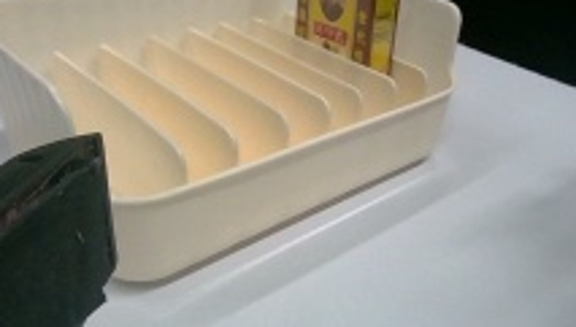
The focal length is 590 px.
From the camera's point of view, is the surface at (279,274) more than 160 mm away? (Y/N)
Y.

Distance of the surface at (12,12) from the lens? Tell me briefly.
I'd estimate 293 mm.

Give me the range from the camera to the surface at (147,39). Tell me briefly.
Looks like 342 mm.

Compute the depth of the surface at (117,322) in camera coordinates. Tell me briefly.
The camera is 241 mm from the surface at (117,322).

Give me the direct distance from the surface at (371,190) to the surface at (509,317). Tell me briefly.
Somewhere around 108 mm.

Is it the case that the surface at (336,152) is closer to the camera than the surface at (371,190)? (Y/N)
Y.

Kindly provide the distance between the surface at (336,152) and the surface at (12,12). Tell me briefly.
They're about 171 mm apart.

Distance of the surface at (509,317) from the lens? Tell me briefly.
Looks like 251 mm.

